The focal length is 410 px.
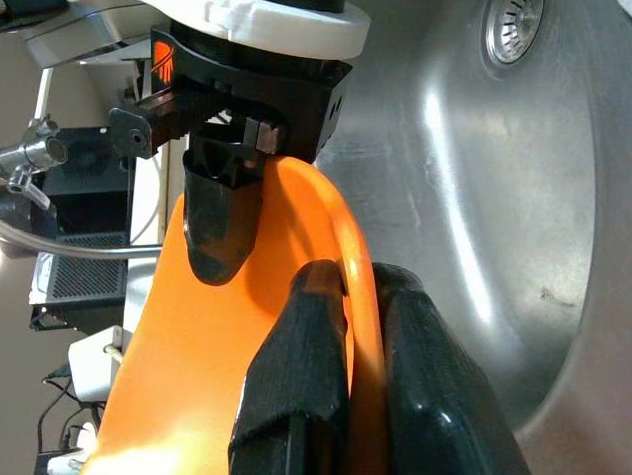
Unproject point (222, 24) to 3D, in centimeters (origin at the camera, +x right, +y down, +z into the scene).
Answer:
(-2.4, -5.4, 10.2)

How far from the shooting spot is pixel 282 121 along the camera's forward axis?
130mm

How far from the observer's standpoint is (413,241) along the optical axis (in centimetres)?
47.9

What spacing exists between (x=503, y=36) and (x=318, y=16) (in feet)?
1.324

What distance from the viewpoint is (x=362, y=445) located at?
63 mm

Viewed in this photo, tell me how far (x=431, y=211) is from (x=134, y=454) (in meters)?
0.401

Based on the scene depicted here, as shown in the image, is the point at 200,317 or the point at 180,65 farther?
the point at 200,317

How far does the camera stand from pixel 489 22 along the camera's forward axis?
0.438 m

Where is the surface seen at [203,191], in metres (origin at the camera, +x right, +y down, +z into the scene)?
(-0.038, -0.015, 0.138)

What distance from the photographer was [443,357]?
62 mm

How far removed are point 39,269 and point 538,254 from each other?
0.668 m

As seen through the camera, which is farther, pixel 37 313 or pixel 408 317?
pixel 37 313

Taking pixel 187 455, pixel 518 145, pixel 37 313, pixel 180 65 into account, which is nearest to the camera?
pixel 180 65

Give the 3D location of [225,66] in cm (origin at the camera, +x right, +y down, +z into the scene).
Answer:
(-2.6, -4.9, 11.5)

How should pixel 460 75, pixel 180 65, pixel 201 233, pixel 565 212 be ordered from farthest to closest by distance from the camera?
1. pixel 460 75
2. pixel 565 212
3. pixel 201 233
4. pixel 180 65

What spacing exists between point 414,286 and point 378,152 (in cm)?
47.2

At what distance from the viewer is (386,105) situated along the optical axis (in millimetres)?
545

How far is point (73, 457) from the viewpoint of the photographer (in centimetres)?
42.9

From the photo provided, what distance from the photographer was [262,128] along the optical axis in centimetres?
12.4

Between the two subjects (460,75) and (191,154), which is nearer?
(191,154)

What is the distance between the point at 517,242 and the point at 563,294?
0.073m

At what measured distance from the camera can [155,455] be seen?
0.661 ft

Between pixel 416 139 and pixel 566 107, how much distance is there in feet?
0.682
